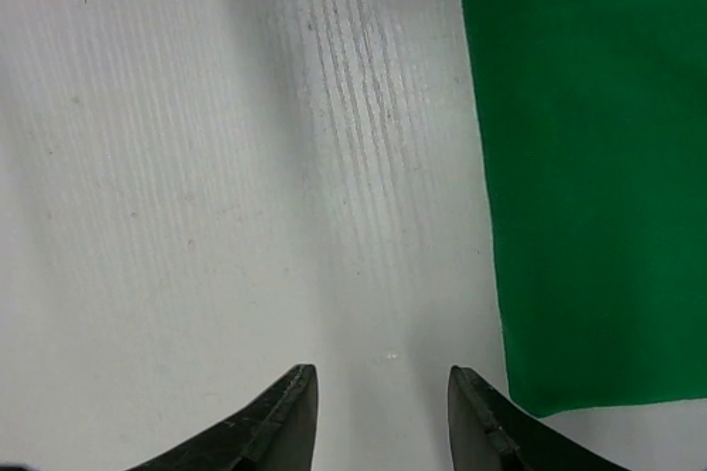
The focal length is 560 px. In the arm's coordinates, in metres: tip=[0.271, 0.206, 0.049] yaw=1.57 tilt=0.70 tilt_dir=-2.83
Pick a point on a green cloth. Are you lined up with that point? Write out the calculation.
Green cloth: pixel (658, 100)
Where the gripper would land, going straight down: (415, 336)
Offset right in the image: about 0.070 m
Offset up in the image: about 0.073 m
Image right, in the arm's axes = (cos(yaw), sin(yaw)) = (cos(1.57), sin(1.57)) = (0.001, 1.000)
Image up, in the arm's axes = (-sin(yaw), cos(yaw)) = (-1.000, 0.001)
Move = offset right * image right + offset up * image up = 0.070 * (0.001, 1.000) + 0.073 * (-1.000, 0.001) = (-0.073, 0.070) m
Target = tip + move = (0.271, 0.206) + (-0.073, 0.070) = (0.198, 0.276) m
Length of the move = sqrt((-0.073)^2 + 0.070^2) = 0.101 m
Lined up (within 0.02 m)? 0.101 >= 0.02, so no
